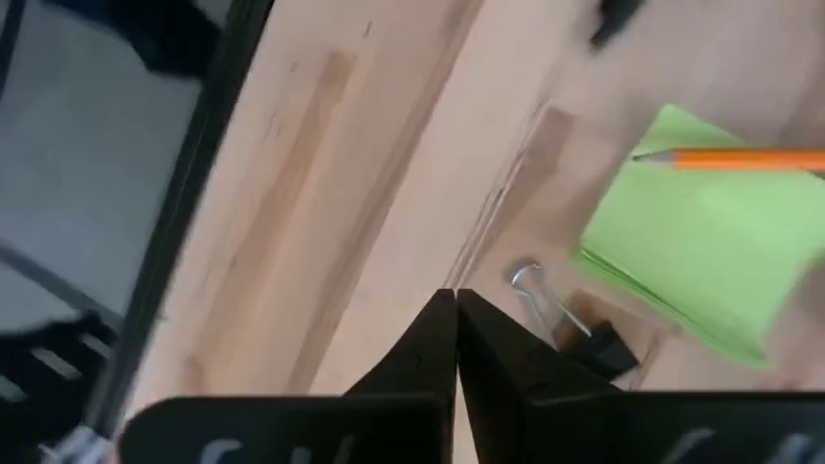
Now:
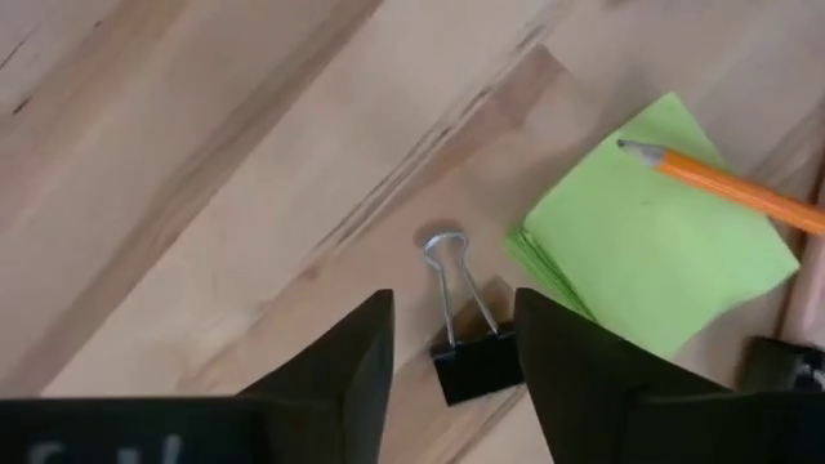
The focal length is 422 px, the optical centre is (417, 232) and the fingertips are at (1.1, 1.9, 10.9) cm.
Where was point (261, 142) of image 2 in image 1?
[376, 239]
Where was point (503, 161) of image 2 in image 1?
[551, 200]
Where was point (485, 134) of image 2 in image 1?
[530, 186]
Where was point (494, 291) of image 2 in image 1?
[579, 303]
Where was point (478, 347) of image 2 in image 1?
[581, 352]
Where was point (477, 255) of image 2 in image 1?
[556, 278]
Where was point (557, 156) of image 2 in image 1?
[593, 183]
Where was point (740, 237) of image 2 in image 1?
[791, 200]
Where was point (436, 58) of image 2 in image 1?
[476, 144]
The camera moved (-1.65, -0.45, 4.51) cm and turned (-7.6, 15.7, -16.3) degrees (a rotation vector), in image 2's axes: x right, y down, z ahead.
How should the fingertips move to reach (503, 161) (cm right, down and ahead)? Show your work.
Match in image 1: (551, 200)
Lens distortion: small
Corrected for the turn = (551, 200) rotated by (7.6, -15.7, 16.3) degrees = (445, 168)
Shift in x = 445 - 503 = -58 px
Pixels from centre = 445 - 417 = 28 px
Depth = (focal length * move right - pixels from centre * move ahead) / shift = (422 * (-1.65) - 28 * 4.51) / (-58) = (-696.3 - 126.28) / (-58) = -822.58 / (-58) = 14.2 cm
Right of the camera = (x - centre x) * depth / focal length = (503 - 417) * 14.2 / 422 = 2.9 cm
Down from the camera = (y - centre y) * depth / focal length = (161 - 232) * 14.2 / 422 = -2.4 cm
Offset = (right, down, depth) - fingertips = (2.9, -2.4, 14.2) - (1.1, 1.9, 10.9) = (1.8, -4.3, 3.3) cm
Between the fingers? no
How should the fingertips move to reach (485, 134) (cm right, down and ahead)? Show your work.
Match in image 1: (530, 186)
Lens distortion: small
Corrected for the turn = (530, 186) rotated by (7.6, -15.7, 16.3) degrees = (430, 149)
Shift in x = 430 - 485 = -55 px
Pixels from centre = 430 - 417 = 13 px
Depth = (focal length * move right - pixels from centre * move ahead) / shift = (422 * (-1.65) - 13 * 4.51) / (-55) = (-696.3 - 58.63) / (-55) = -754.93 / (-55) = 13.7 cm
Right of the camera = (x - centre x) * depth / focal length = (485 - 417) * 13.7 / 422 = 2.2 cm
Down from the camera = (y - centre y) * depth / focal length = (134 - 232) * 13.7 / 422 = -3.2 cm
Offset = (right, down, depth) - fingertips = (2.2, -3.2, 13.7) - (1.1, 1.9, 10.9) = (1.1, -5.1, 2.8) cm
Between the fingers? no
